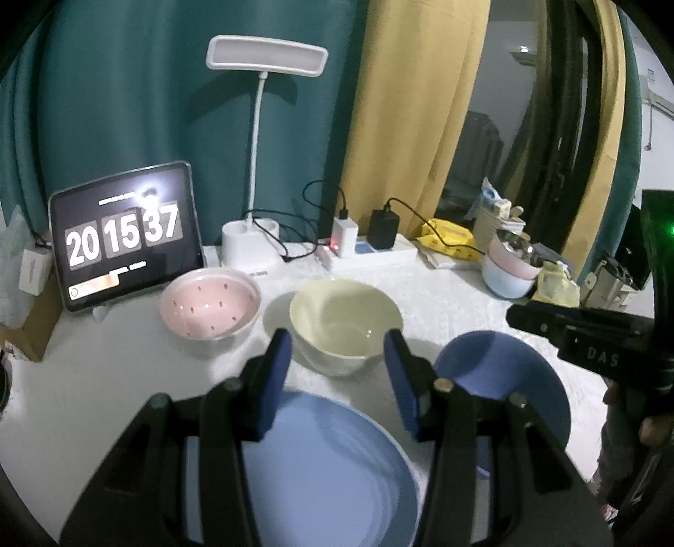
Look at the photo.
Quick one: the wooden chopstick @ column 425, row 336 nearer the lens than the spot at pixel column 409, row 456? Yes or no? I can't spot any wooden chopstick.
